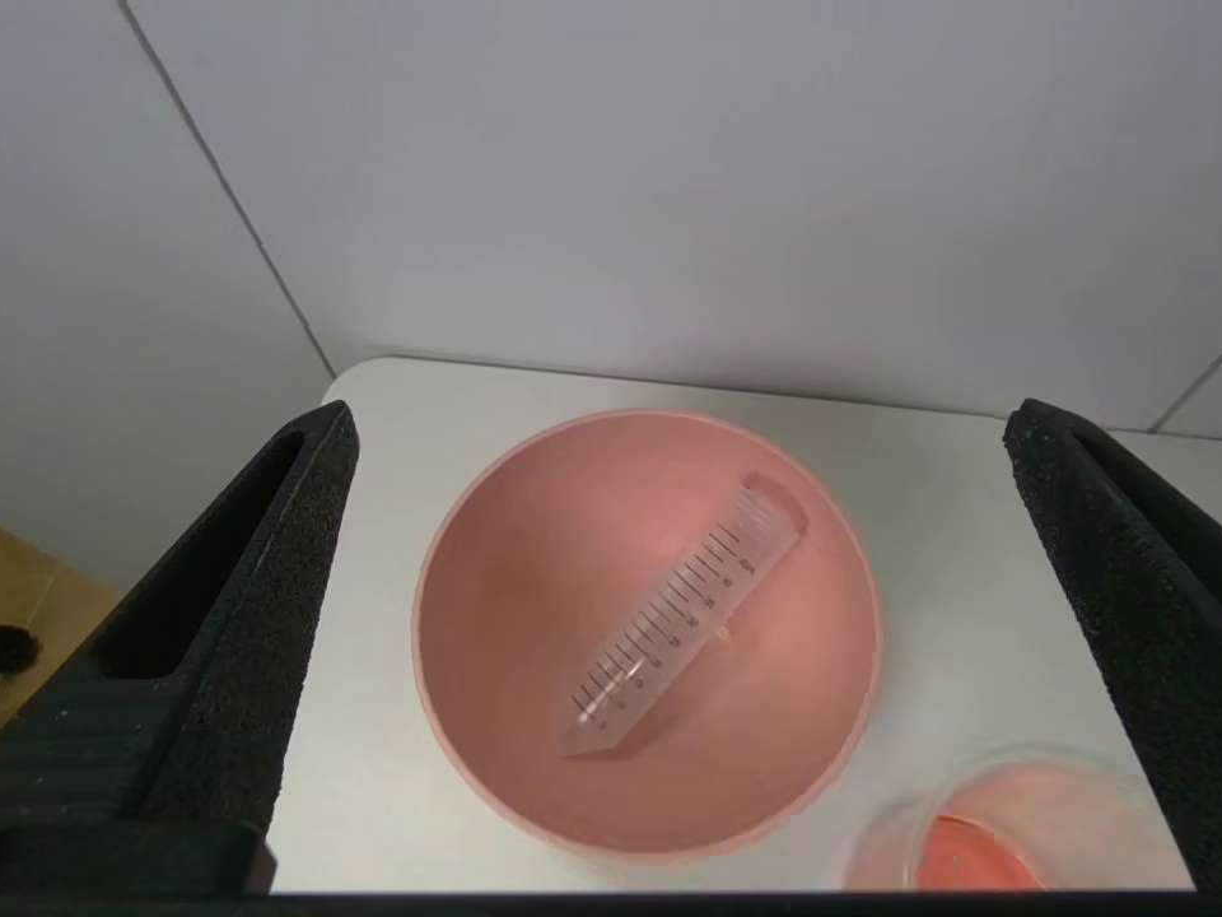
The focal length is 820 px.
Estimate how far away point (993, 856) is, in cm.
29.0
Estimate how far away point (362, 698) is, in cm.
33.3
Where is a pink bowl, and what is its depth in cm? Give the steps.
Position in the image: (500, 713)
Edge pixels: (415, 632), (878, 632)
Span in pixels = 878 - 415 = 463 px
True span ≈ 14.8 cm
Distance from the camera = focal length × true span / span in pixels = 820 × 14.8 / 463 = 26.2 cm
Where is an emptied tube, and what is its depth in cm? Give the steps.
Position in the image: (686, 619)
Edge pixels: (560, 751), (786, 495)
Span in pixels = √((786 - 560)² + (751 - 495)²) = 341 px
True span ≈ 12.1 cm
Distance from the camera = focal length × true span / span in pixels = 820 × 12.1 / 341 = 29.1 cm
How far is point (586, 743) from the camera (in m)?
0.289
